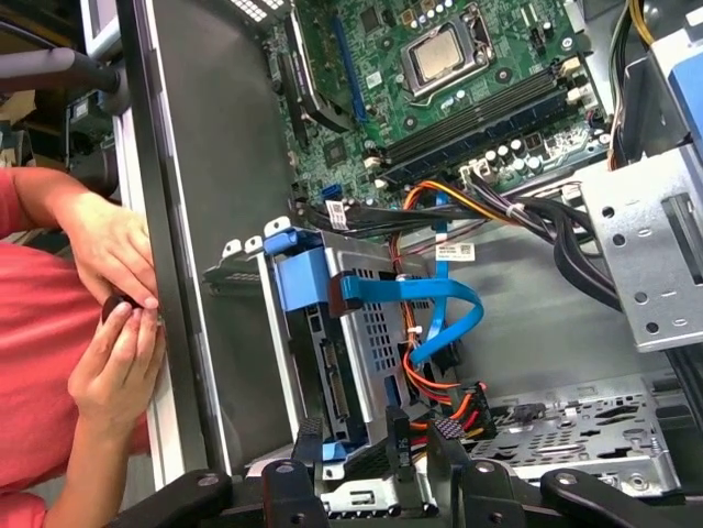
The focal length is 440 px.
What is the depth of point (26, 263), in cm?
63.0
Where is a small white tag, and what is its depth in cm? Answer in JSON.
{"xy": [462, 252], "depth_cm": 28.6}
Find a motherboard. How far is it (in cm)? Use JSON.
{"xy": [401, 92], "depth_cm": 36.2}
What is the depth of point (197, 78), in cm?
32.0
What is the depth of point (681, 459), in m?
0.13
